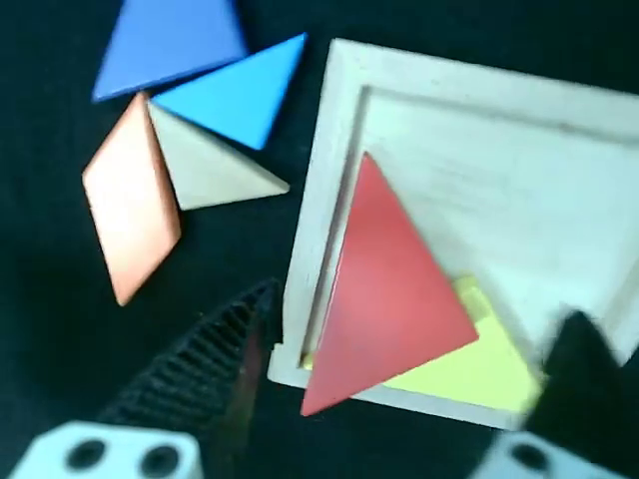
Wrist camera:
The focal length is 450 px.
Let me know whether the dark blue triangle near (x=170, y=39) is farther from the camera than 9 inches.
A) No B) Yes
A

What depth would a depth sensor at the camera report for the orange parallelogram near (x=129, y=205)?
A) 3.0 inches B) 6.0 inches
B

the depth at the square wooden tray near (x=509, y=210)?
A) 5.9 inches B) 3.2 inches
A

